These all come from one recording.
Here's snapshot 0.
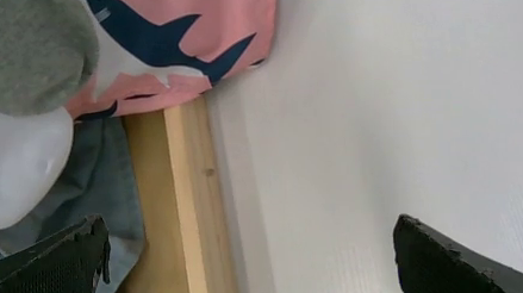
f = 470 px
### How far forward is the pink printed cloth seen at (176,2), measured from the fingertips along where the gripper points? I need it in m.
About 0.236 meters

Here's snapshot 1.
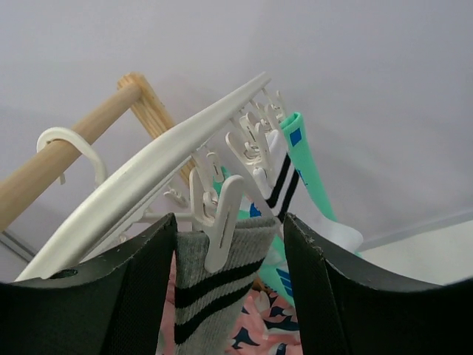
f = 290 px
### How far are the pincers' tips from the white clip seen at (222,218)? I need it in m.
About 0.008 meters

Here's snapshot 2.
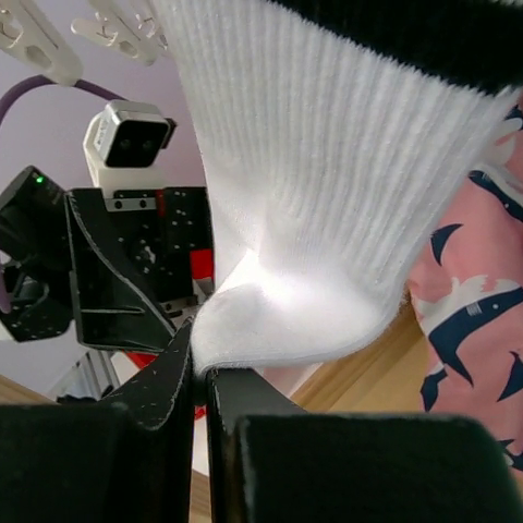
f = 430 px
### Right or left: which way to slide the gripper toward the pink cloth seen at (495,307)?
Right

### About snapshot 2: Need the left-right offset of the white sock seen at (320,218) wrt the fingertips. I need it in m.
Right by 0.030 meters

